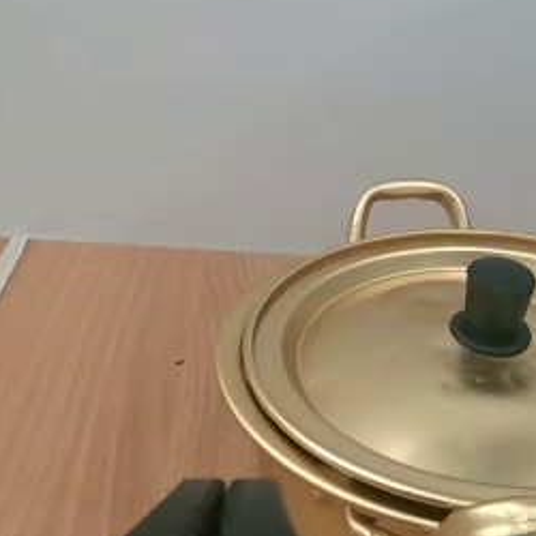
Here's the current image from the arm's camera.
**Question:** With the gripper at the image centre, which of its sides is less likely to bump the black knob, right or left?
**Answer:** left

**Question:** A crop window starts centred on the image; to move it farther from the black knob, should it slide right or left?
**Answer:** left

